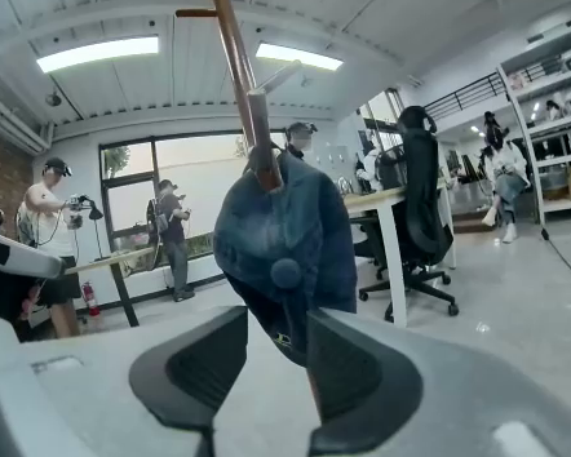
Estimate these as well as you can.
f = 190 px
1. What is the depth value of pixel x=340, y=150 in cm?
354 centimeters.
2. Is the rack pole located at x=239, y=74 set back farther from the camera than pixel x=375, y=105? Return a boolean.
false
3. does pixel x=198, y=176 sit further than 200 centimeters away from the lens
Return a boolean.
true
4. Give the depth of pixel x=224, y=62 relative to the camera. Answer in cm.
Somewhere near 195 centimeters.
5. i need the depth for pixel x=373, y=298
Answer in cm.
It's 135 centimeters away.
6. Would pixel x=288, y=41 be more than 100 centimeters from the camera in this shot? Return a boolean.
true
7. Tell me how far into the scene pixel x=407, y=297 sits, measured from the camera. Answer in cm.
The camera is 121 centimeters from pixel x=407, y=297.
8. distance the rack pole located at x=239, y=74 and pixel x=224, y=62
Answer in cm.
About 270 centimeters, straight-line.
